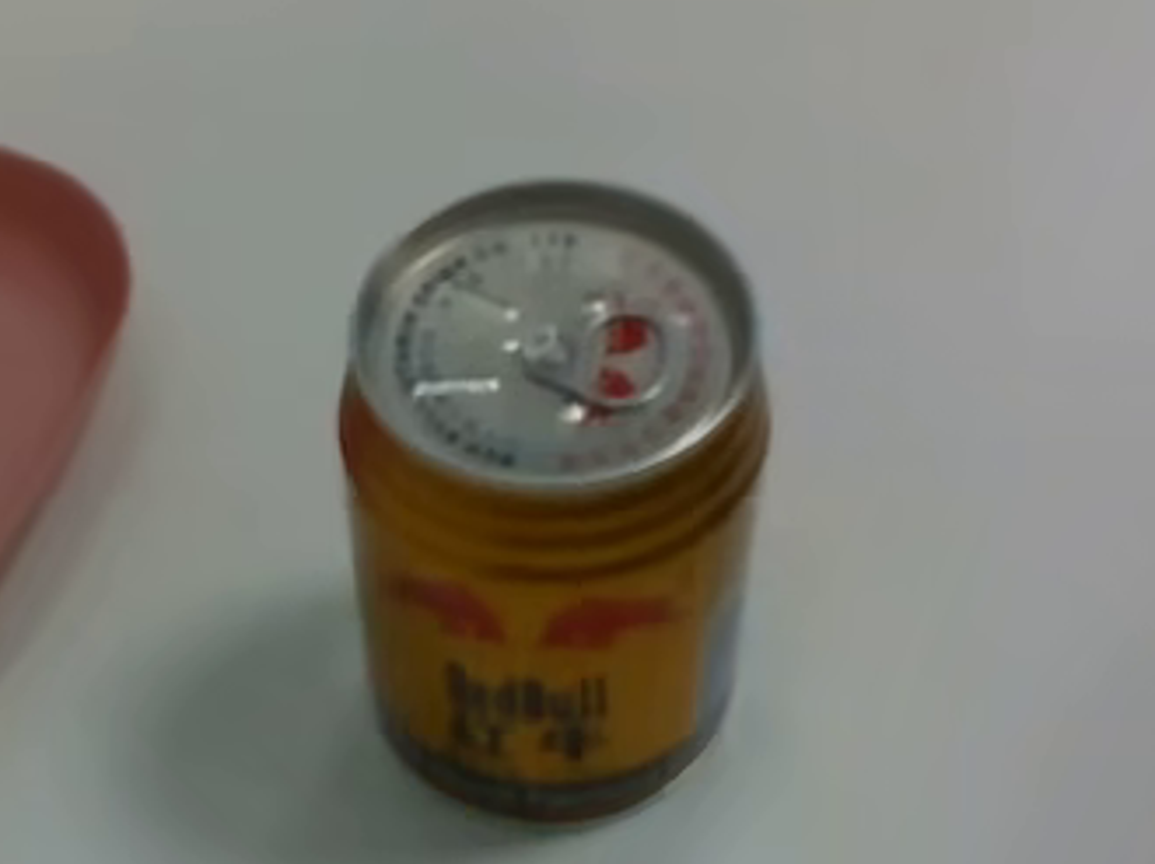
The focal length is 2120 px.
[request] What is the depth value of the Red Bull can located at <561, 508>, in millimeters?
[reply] Looks like 269 millimeters.
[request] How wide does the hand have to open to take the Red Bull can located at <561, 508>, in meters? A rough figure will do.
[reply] Probably around 0.05 meters.
